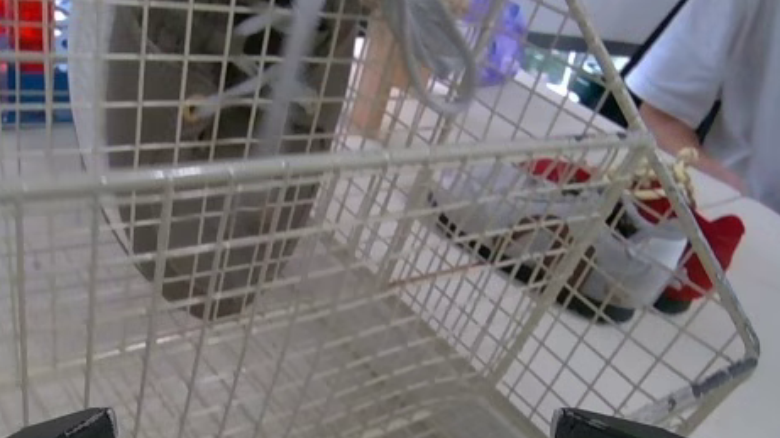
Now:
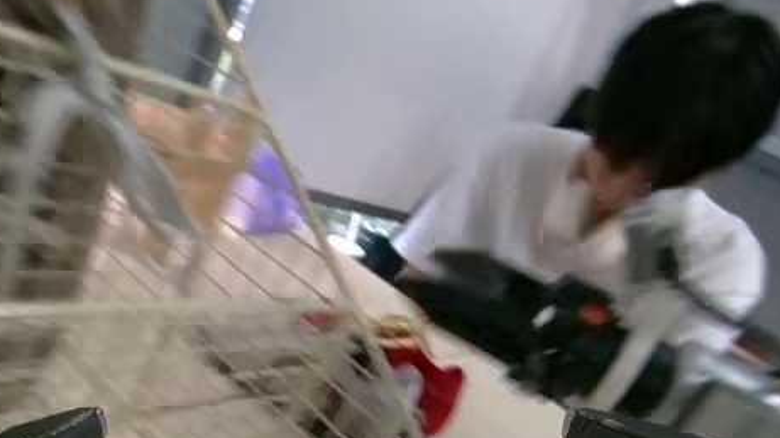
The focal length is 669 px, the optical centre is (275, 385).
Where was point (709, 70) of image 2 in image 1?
out of view
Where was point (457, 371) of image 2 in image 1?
[734, 221]
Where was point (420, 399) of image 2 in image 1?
[688, 255]
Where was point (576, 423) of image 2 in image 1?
on the gripper
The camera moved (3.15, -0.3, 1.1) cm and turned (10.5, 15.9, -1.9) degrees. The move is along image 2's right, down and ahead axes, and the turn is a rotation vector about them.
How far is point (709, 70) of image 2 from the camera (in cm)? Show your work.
Same point in image 1: out of view, so can't triangulate
Estimated depth ≈ 76.8 cm
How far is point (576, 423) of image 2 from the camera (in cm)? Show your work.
Same point in image 1: it moves with the camera, so can't triangulate
Estimated depth ≈ 10.1 cm
